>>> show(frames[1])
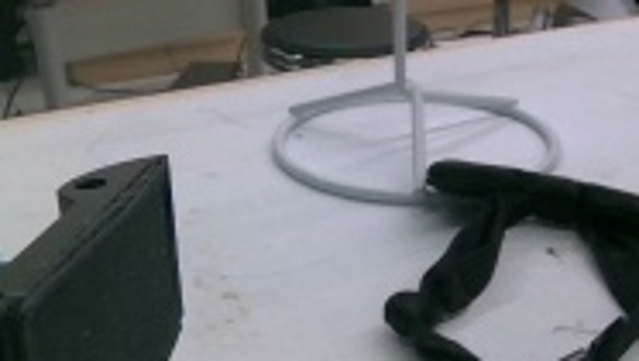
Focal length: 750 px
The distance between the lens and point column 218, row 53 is 2.68 meters.
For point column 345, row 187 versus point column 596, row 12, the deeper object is point column 596, row 12.
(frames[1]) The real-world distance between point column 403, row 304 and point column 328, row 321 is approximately 0.03 meters.
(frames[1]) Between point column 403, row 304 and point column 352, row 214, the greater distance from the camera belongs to point column 352, row 214.
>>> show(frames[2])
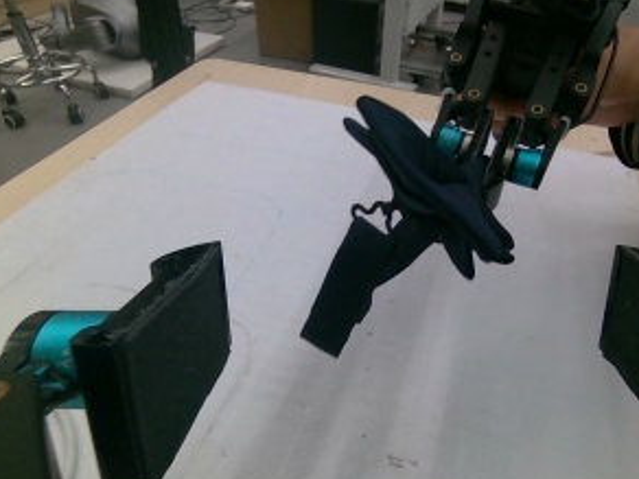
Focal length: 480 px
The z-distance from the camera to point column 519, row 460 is 0.24 meters.
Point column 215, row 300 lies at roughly 0.09 meters from the camera.
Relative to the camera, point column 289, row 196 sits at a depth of 0.42 meters.
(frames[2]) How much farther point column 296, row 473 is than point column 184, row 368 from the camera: 0.16 meters.
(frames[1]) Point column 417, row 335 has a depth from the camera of 0.21 meters.
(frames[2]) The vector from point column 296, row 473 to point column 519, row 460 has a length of 0.12 meters.
